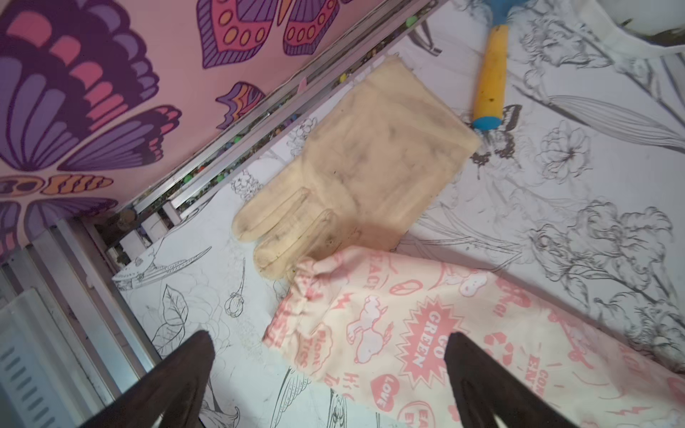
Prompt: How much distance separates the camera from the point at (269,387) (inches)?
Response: 9.3 inches

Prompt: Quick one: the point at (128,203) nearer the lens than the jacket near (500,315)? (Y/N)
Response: N

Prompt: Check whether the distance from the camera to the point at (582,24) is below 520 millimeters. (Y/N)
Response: Y

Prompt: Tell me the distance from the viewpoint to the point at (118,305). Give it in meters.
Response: 0.245 meters

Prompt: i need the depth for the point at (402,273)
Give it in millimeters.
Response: 216 millimeters

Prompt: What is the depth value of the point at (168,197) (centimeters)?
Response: 28.1 centimeters

